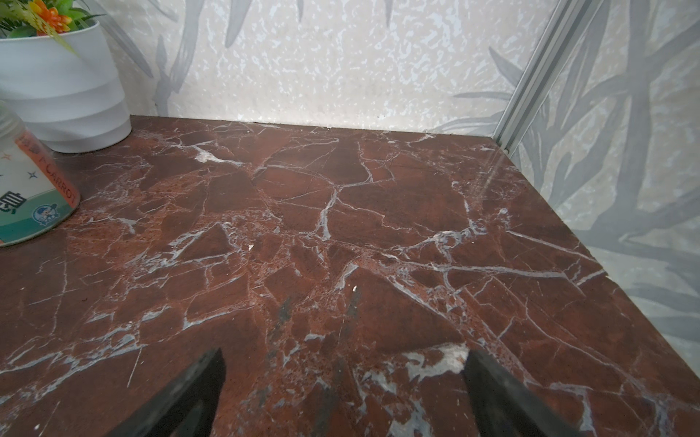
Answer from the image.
Q: Give the depth of pixel (x=408, y=58) relative to the camera. [cm] Tell me briefly.
A: About 38.4 centimetres from the camera.
Q: Give the depth of pixel (x=350, y=396) relative to the camera. [cm] Tell me briefly.
A: About 15.6 centimetres from the camera.
Q: Give the depth of pixel (x=480, y=311) relative to the camera. [cm] Tell me briefly.
A: About 20.2 centimetres from the camera.
Q: Give the depth of pixel (x=59, y=380) relative to the camera. [cm] Tell me briefly.
A: About 15.1 centimetres from the camera.
